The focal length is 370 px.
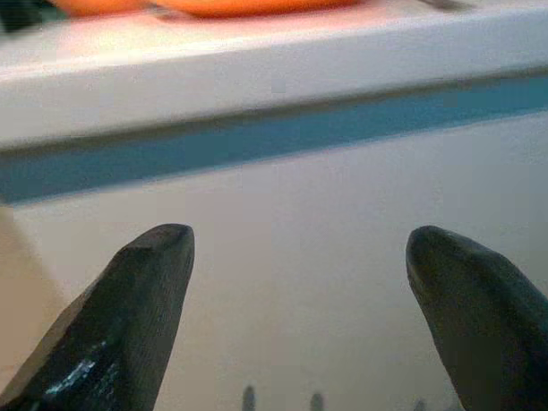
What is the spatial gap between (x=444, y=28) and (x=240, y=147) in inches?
5.73

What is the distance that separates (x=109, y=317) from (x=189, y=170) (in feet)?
0.648

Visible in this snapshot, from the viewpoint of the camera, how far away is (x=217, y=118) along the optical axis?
9.14 inches

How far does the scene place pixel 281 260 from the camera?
0.317m

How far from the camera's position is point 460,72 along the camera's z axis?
237 mm

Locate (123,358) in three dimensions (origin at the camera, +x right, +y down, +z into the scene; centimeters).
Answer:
(-2.5, 2.6, 6.1)

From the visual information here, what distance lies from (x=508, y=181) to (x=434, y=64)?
0.516ft

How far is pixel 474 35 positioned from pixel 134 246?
24.0 cm

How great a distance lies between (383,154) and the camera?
0.277 m

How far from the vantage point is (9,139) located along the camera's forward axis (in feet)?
0.667

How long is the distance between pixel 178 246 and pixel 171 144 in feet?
0.540

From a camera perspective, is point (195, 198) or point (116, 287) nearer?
point (116, 287)

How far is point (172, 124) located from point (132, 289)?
17.8 cm

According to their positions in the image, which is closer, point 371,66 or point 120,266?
point 120,266

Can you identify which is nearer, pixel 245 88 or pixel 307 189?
pixel 245 88

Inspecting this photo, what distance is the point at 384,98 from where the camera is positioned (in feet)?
0.820

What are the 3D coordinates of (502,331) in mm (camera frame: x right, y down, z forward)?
(41, 23, 65)

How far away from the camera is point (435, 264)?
8.8cm

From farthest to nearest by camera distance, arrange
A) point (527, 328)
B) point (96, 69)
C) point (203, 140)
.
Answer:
point (203, 140) → point (96, 69) → point (527, 328)

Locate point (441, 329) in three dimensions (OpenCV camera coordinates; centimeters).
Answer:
(3.9, 2.9, 8.5)

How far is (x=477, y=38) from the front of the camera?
22.5 cm

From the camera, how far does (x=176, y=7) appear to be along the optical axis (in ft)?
0.988

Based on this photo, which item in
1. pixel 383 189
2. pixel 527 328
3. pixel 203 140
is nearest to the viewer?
pixel 527 328
